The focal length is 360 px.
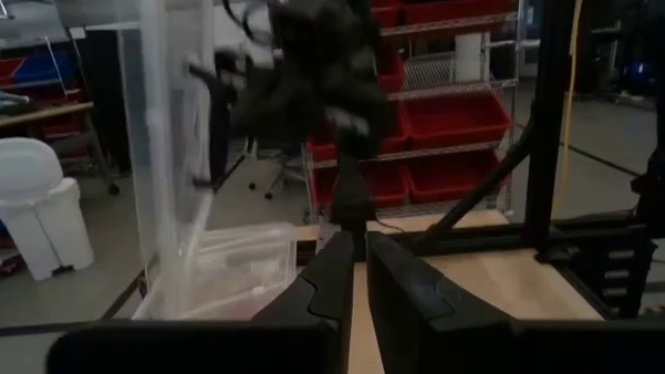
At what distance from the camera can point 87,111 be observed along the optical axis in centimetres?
364.7

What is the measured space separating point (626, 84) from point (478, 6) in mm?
4571

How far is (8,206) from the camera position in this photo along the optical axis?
2089mm

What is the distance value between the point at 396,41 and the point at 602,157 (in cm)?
258.6

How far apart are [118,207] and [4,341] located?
1.803 metres

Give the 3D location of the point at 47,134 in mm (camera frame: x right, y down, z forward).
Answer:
(-2846, -523, 3483)

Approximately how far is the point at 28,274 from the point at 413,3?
2.957m

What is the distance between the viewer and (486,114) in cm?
213.0

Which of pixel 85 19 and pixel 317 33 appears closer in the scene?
pixel 317 33

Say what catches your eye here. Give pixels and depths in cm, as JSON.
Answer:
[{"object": "white bin", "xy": [30, 209], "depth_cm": 214.8}]

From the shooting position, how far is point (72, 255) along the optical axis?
235.6 cm

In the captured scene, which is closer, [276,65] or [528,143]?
[276,65]

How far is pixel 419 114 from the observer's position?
7.046 feet

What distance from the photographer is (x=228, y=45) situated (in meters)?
0.354

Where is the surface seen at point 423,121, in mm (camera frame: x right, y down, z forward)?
(536, -390, 2131)

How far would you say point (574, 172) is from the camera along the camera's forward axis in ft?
10.238

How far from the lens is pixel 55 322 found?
1.879m

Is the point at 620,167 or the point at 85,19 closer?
the point at 620,167
